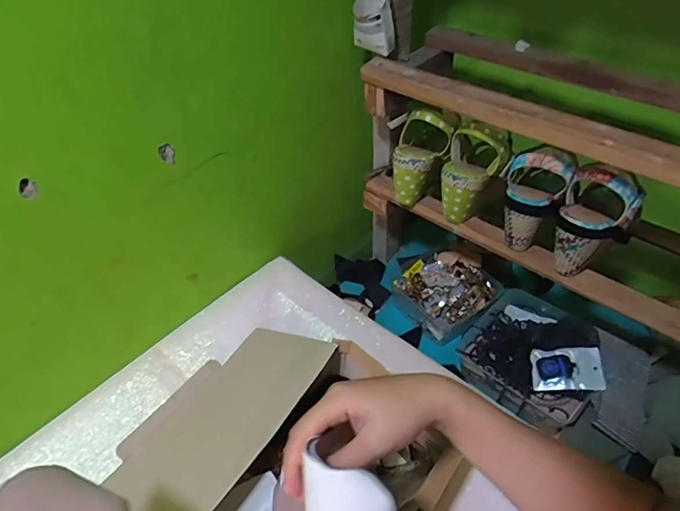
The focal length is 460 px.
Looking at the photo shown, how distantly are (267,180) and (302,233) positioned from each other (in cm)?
15.3

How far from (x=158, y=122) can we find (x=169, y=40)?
9.0 centimetres

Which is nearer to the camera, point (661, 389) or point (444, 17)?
point (661, 389)

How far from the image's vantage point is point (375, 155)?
839 mm

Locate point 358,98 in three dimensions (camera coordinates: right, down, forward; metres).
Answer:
(0.031, -0.260, 0.769)

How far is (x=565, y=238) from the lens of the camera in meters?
0.566

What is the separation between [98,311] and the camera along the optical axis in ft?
1.932

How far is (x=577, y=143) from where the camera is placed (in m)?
0.510

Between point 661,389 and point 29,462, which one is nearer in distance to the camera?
point 29,462

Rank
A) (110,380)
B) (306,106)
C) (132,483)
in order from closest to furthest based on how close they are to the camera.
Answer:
(132,483)
(110,380)
(306,106)

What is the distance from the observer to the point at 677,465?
2.061 ft

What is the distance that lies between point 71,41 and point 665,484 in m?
0.869

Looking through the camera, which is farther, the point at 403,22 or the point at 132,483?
the point at 403,22

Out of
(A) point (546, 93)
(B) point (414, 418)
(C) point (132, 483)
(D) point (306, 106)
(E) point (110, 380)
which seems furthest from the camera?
(A) point (546, 93)

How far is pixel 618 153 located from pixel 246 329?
53.3 cm

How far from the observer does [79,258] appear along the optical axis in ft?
1.781

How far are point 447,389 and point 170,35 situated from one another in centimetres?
46.6

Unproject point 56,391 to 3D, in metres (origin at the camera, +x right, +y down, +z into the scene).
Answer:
(-0.362, 0.174, 0.600)

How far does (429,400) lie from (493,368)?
17.14 inches

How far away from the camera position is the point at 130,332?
63.7cm

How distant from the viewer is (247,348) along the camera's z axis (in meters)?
0.656

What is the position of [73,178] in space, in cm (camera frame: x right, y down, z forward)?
(-28.2, -8.1, 49.7)

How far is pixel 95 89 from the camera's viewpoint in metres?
0.474
